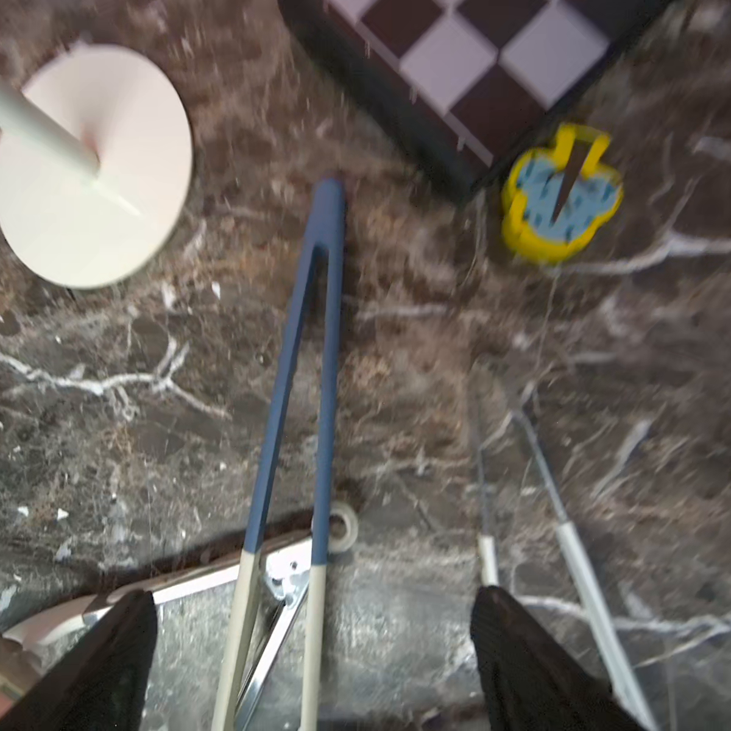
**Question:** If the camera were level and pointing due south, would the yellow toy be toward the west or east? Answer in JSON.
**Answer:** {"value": "west"}

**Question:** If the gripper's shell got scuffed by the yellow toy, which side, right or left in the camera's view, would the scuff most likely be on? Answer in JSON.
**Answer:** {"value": "right"}

